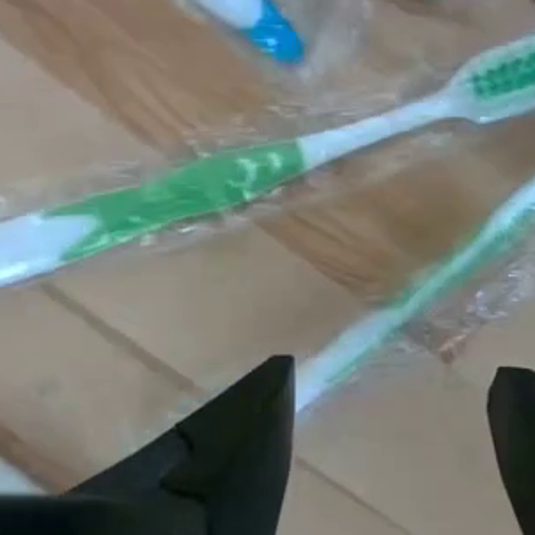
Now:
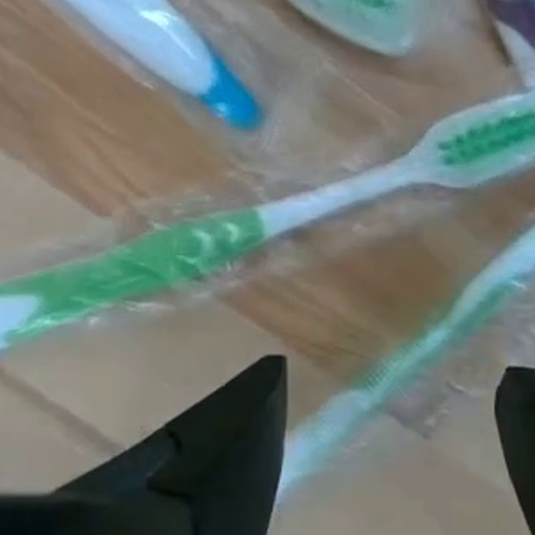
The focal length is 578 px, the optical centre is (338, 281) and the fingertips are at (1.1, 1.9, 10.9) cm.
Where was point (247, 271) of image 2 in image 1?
[285, 199]
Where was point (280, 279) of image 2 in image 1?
[314, 206]
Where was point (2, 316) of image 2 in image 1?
[61, 236]
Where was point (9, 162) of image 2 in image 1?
[65, 92]
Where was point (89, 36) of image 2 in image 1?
out of view
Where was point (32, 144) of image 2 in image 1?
[88, 76]
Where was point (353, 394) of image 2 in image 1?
[377, 316]
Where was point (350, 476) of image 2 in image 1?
[373, 397]
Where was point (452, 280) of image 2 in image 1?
[475, 210]
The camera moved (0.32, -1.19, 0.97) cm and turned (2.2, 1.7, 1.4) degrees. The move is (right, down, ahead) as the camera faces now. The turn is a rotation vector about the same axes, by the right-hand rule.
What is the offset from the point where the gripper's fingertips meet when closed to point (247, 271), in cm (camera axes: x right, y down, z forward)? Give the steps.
Match in image 1: (285, 199)
Lens distortion: small
With the camera's turn undone = (285, 199) rotated by (-2.2, -1.7, -1.4) degrees = (266, 223)
Shift in y = 223 - 271 = -48 px
Pixels from centre = 223 - 281 = -58 px
Depth = (focal length × move down - pixels from centre × move ahead) / shift = (578 × (-1.19) - (-58) × 0.97) / (-48) = (-687.82 - (-56.26)) / (-48) = -631.56 / (-48) = 13.2 cm
Right of the camera = (x - centre x) × depth / focal length = (247 - 338) × 13.2 / 578 = -2.1 cm
Down from the camera = (y - centre y) × depth / focal length = (271 - 281) × 13.2 / 578 = -0.2 cm
From the fingertips = (right, down, depth) - fingertips = (-2.1, -0.2, 13.2) - (1.1, 1.9, 10.9) = (-3.2, -2.1, 2.3) cm
Between the fingers? no
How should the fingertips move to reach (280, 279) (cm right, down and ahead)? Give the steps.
Match in image 1: (314, 206)
Lens distortion: small
With the camera's turn undone = (314, 206) rotated by (-2.2, -1.7, -1.4) degrees = (295, 229)
Shift in y = 229 - 279 = -50 px
Pixels from centre = 229 - 281 = -52 px
Depth = (focal length × move down - pixels from centre × move ahead) / shift = (578 × (-1.19) - (-52) × 0.97) / (-50) = (-687.82 - (-50.44)) / (-50) = -637.38 / (-50) = 12.7 cm
Right of the camera = (x - centre x) × depth / focal length = (280 - 338) × 12.7 / 578 = -1.3 cm
Down from the camera = (y - centre y) × depth / focal length = (279 - 281) × 12.7 / 578 = 0.0 cm
From the fingertips = (right, down, depth) - fingertips = (-1.3, 0.0, 12.7) - (1.1, 1.9, 10.9) = (-2.4, -1.9, 1.8) cm
Between the fingers? no
